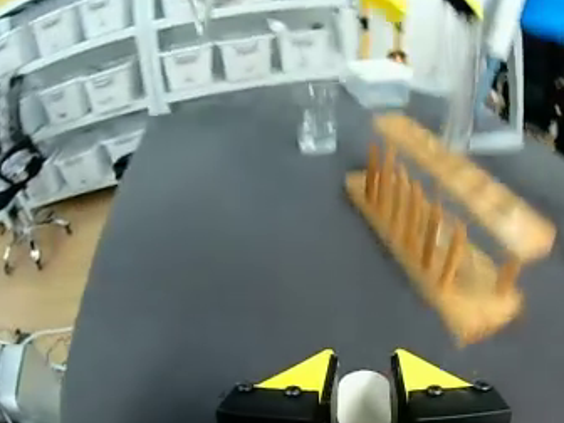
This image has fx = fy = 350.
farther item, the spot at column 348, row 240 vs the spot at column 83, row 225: spot at column 83, row 225
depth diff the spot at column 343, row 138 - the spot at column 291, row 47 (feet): -4.1
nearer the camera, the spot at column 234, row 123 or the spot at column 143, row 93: spot at column 234, row 123
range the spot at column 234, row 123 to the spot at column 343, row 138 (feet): 0.7
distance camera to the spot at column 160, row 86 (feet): 5.9
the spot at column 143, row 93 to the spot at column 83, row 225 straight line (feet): 2.7
